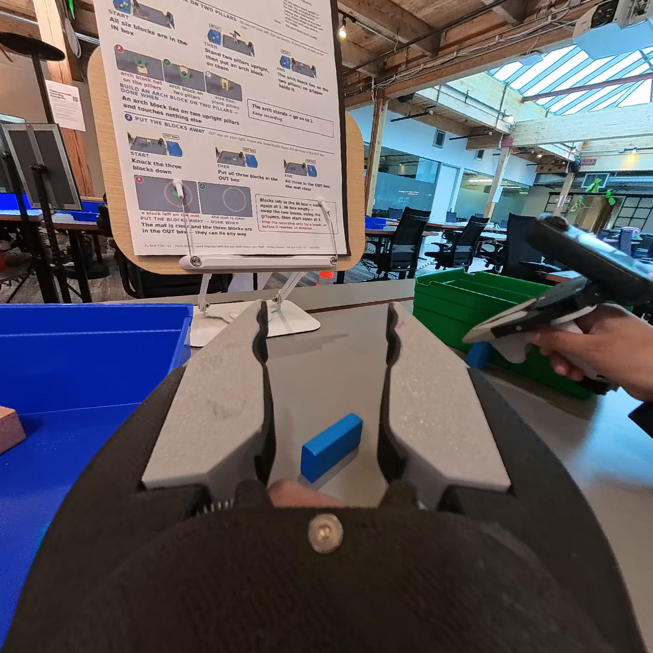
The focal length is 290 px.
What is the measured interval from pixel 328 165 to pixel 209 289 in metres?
1.53

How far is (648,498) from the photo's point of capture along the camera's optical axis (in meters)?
0.24

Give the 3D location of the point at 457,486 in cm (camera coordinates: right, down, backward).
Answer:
(2.7, 3.3, -6.1)

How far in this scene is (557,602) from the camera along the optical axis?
0.138 ft

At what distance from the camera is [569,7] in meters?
3.17

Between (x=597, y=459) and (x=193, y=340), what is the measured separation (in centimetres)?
48.8

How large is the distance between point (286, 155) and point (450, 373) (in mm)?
408

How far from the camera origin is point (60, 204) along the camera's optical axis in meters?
1.24

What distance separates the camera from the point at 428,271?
463.3 cm

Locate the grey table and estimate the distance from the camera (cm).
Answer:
(335, 357), 42.2 cm

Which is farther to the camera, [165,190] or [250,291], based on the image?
[250,291]

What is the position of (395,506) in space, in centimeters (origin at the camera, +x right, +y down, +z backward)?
(1.3, 3.5, -5.6)

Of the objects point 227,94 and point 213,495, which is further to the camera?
point 227,94

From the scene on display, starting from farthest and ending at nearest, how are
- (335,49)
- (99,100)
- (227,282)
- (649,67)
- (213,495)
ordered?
1. (649,67)
2. (227,282)
3. (335,49)
4. (99,100)
5. (213,495)

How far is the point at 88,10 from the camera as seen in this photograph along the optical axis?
4.68 meters

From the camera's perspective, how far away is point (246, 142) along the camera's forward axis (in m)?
0.37

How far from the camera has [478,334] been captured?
37.8 cm

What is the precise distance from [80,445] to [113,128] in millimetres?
308

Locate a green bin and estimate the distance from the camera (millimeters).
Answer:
(470, 305), 447 millimeters
